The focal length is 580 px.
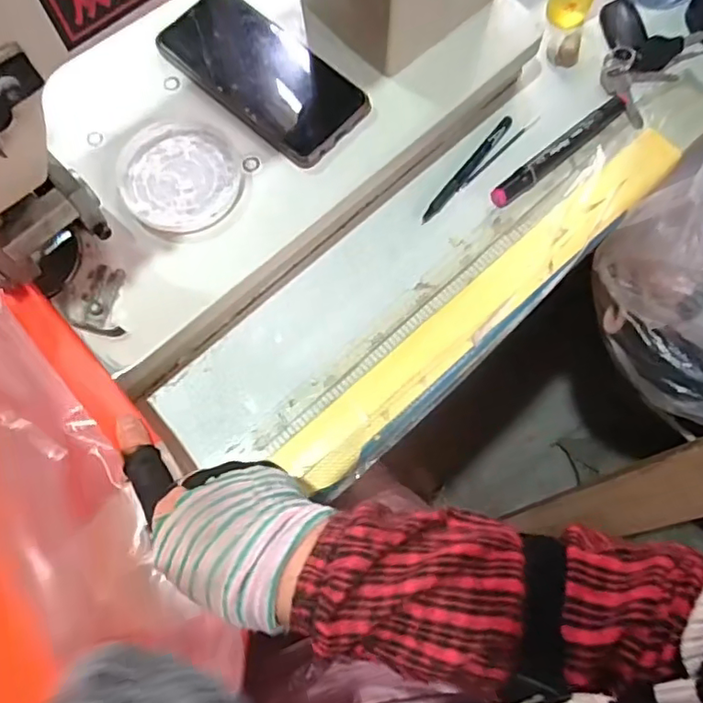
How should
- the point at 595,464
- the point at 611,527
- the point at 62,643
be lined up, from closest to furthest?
the point at 62,643, the point at 611,527, the point at 595,464

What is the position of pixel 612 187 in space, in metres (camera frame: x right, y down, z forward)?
(0.223, -0.140, 0.505)

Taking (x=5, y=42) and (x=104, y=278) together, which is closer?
(x=5, y=42)

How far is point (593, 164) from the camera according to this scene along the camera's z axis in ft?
1.680

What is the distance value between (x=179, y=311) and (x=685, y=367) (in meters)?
0.477

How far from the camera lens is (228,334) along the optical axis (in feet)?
1.505

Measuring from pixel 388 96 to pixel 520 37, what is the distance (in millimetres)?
124

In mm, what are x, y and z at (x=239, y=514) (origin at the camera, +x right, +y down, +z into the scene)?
(-61, 88, 308)

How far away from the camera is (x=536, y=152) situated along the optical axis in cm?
49.9

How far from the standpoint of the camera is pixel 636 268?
1.871ft

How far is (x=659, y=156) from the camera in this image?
514mm

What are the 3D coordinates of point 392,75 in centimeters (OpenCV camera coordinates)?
(3.2, -21.8, 46.7)

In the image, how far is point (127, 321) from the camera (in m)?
0.406

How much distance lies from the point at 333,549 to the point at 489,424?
0.974m

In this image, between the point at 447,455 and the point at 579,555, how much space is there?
0.902 m

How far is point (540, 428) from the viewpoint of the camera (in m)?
1.222

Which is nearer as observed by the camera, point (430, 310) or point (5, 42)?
point (5, 42)

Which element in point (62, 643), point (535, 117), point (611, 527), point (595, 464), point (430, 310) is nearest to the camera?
point (62, 643)

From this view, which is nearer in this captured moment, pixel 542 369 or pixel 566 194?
pixel 566 194

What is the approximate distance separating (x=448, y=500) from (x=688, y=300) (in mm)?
701

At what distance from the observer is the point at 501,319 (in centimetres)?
46.6

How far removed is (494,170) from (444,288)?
0.114 m

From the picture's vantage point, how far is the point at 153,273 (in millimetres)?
417
